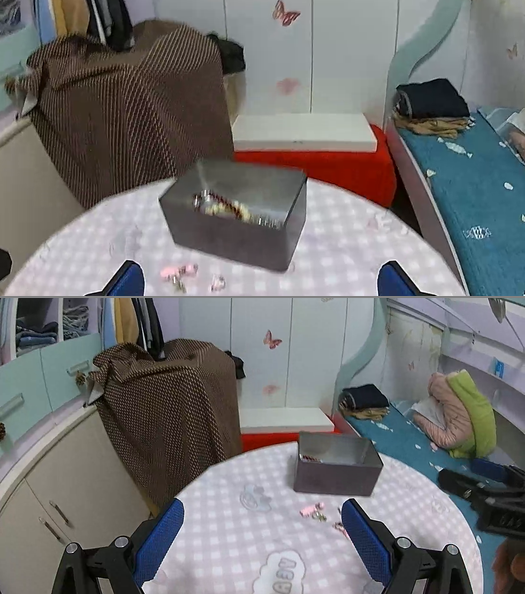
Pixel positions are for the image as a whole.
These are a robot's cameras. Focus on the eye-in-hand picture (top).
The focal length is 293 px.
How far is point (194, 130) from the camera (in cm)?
87.6
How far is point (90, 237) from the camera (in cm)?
35.2
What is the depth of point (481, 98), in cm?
116.9
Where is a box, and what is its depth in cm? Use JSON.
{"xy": [235, 222], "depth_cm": 27.2}
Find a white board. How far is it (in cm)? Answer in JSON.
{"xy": [307, 149], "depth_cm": 117.3}
